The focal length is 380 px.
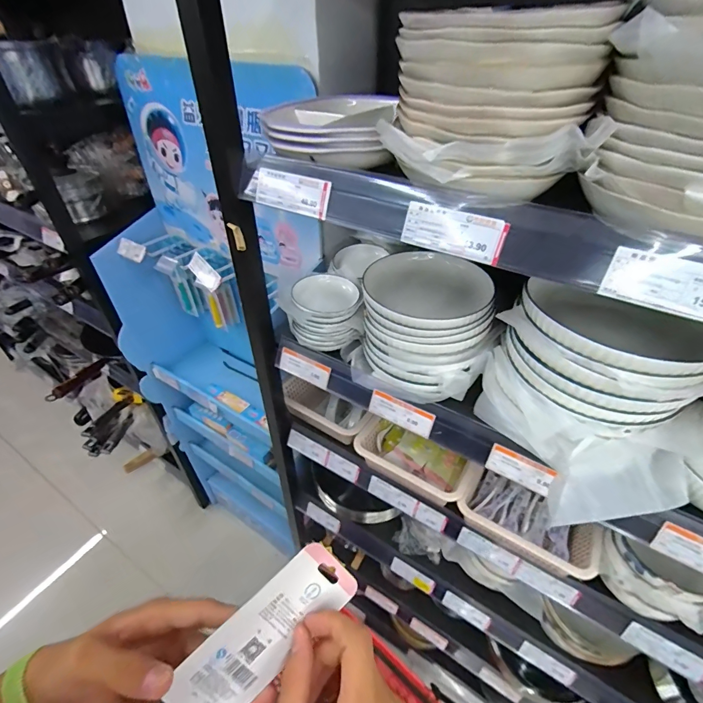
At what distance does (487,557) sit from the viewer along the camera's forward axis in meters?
0.622

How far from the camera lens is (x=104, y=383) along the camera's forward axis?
1394mm

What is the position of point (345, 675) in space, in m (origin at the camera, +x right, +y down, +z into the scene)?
(-0.004, 0.204, 0.237)

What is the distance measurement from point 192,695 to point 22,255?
1.523 metres

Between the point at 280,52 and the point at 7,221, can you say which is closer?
the point at 280,52

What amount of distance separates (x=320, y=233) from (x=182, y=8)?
39.7cm

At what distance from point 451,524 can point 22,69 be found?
1168 mm

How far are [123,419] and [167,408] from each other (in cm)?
22.3

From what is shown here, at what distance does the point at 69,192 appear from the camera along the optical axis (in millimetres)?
922

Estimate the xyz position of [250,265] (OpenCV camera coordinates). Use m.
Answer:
(-0.147, -0.125, 0.549)

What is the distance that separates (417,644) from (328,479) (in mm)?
646

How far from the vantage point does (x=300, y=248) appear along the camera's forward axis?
771mm

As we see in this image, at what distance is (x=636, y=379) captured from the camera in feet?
1.153

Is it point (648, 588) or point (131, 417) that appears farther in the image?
point (131, 417)

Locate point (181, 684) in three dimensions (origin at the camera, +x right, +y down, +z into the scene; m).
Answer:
(-0.115, 0.225, 0.255)

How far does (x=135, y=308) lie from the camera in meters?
1.022

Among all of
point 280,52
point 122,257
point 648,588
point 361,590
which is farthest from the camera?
point 361,590

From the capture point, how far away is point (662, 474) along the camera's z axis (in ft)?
1.259

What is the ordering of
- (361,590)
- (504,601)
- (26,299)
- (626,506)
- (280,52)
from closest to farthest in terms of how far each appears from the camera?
(626,506) → (280,52) → (504,601) → (361,590) → (26,299)

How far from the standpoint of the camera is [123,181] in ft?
3.323

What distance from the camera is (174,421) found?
1.276 metres

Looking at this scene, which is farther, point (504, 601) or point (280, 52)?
point (504, 601)

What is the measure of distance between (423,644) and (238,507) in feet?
2.890
